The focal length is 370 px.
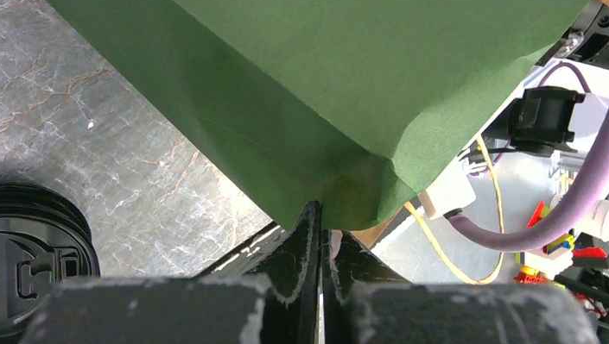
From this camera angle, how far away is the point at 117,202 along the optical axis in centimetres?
30.1

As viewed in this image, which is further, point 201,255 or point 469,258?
point 469,258

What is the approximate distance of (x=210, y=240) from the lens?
1.164 ft

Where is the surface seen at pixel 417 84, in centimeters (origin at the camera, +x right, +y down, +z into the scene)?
(3.3, -2.5, 10.6)

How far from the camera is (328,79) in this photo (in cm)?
10.9

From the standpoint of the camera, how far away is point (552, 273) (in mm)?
707

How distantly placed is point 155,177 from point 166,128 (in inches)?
1.63

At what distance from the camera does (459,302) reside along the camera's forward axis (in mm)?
32

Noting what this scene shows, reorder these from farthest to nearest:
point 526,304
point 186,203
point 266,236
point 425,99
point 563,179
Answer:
point 563,179 → point 266,236 → point 186,203 → point 425,99 → point 526,304

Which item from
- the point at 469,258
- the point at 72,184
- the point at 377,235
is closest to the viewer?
the point at 72,184

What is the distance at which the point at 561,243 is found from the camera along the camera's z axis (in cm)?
73.3

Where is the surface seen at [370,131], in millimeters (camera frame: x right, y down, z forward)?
(19, -12, 107)

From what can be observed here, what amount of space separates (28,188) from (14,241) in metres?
0.044

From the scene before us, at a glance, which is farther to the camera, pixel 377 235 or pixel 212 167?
pixel 377 235

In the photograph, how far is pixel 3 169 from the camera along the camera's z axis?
10.13 inches

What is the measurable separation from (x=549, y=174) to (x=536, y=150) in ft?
1.314

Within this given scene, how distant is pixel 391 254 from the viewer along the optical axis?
515 mm

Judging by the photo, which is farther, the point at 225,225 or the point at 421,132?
the point at 225,225

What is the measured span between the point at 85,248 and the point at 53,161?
0.269ft

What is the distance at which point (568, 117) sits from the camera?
16.64 inches

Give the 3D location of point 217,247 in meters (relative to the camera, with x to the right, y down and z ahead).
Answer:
(-0.082, 0.071, 0.360)

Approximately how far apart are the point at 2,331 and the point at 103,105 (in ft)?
0.503

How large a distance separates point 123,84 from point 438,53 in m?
0.251
